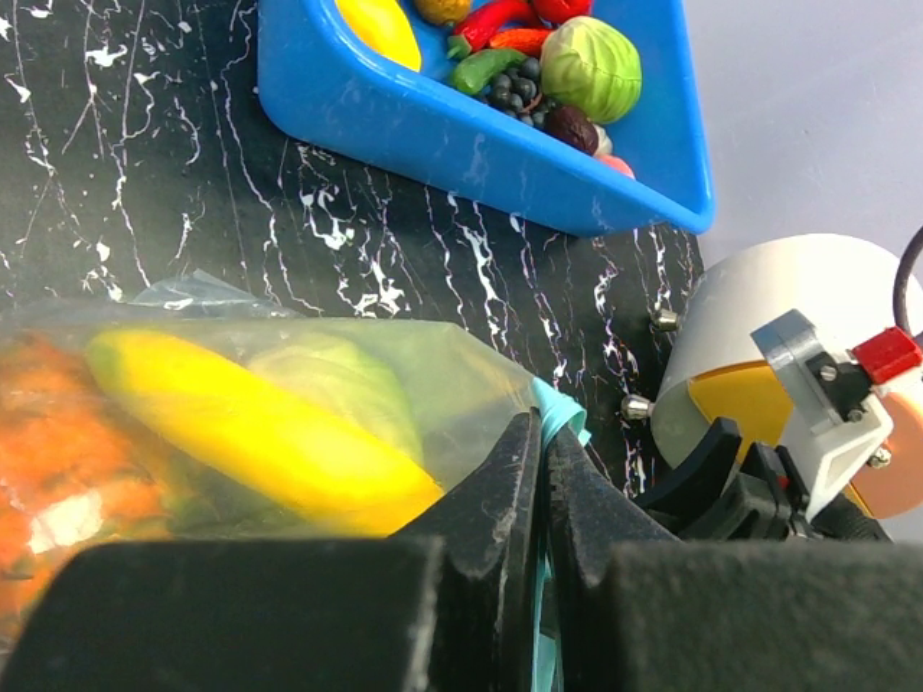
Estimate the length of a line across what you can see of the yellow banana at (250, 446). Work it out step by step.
Actual size ≈ 3.7 cm
Edges: (234, 479), (281, 388)
Apparent size = √((281 − 234)² + (479 − 388)²) = 102 px
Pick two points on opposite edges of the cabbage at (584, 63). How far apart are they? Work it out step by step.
Actual size ≈ 9.7 cm
Edges: (545, 41), (639, 94)
Apparent size = √((639 − 545)² + (94 − 41)²) = 108 px
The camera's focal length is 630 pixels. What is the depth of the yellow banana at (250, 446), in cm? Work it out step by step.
Distance from the camera = focal length × actual size ÷ apparent size = 630 × 3.7 ÷ 102 = 22.9 cm
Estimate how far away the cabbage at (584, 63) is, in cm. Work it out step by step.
Distance from the camera = focal length × actual size ÷ apparent size = 630 × 9.7 ÷ 108 = 56.6 cm
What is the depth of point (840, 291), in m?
0.512
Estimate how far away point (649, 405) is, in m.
0.595
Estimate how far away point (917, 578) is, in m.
0.033
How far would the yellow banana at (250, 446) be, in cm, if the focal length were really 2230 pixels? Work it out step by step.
Distance from the camera = focal length × actual size ÷ apparent size = 2230 × 3.7 ÷ 102 = 80.9 cm
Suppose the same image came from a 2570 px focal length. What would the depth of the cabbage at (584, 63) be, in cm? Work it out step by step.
Distance from the camera = focal length × actual size ÷ apparent size = 2570 × 9.7 ÷ 108 = 230.8 cm
